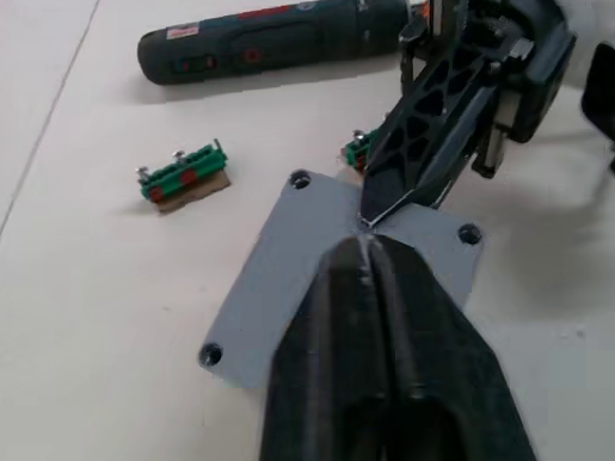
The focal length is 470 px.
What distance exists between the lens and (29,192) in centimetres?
28.7

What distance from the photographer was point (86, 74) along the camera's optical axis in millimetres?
344

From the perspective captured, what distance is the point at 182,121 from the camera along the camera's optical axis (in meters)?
0.298

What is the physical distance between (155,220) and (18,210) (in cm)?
9.3

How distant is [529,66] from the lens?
0.155m

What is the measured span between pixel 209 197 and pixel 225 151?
3.5 cm

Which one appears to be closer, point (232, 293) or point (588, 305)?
point (232, 293)

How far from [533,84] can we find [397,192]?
6.0 cm

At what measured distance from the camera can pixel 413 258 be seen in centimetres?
7.9

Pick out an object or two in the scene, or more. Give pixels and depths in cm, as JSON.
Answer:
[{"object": "grey lid", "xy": [294, 264], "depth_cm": 15.2}]

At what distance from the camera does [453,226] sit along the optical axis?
148mm

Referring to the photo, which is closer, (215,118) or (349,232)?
(349,232)

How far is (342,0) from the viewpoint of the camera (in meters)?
0.273

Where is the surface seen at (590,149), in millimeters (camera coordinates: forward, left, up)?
(238, -148, 42)

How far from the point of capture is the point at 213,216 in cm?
25.3

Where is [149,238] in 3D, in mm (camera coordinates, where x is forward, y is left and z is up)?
(252, 84, -4)

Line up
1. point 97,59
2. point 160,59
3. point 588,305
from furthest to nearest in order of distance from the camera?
point 97,59
point 160,59
point 588,305

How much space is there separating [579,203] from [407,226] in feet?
0.412
